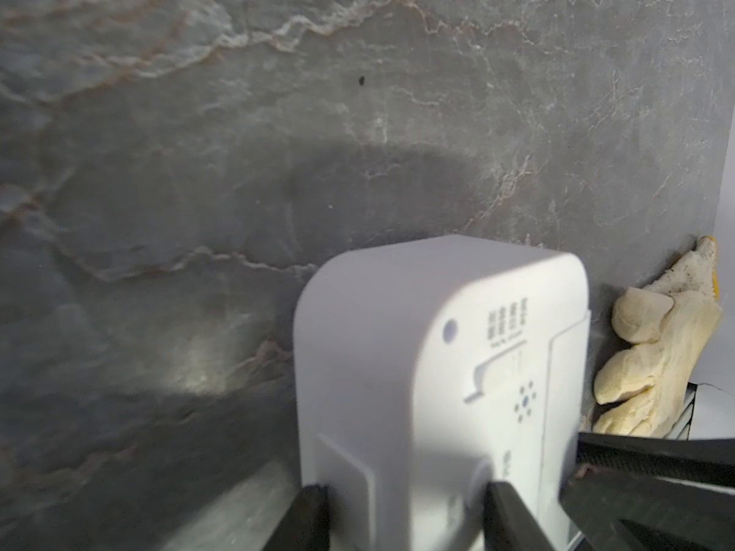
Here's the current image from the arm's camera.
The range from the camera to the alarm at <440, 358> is 74 mm.
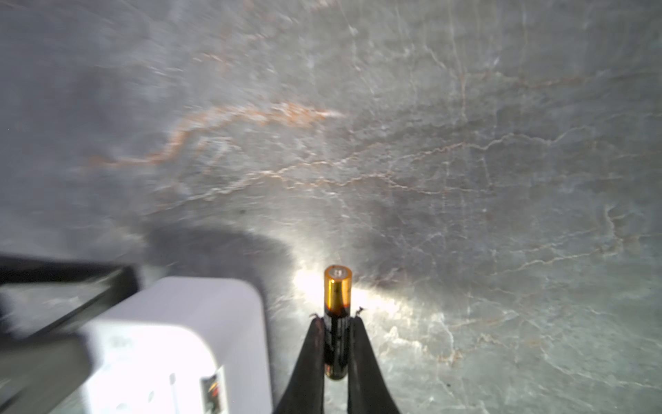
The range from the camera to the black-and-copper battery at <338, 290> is 82 mm.
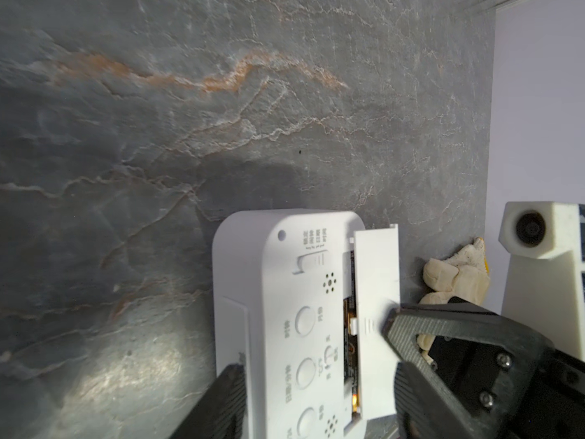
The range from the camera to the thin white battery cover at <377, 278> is 131 mm.
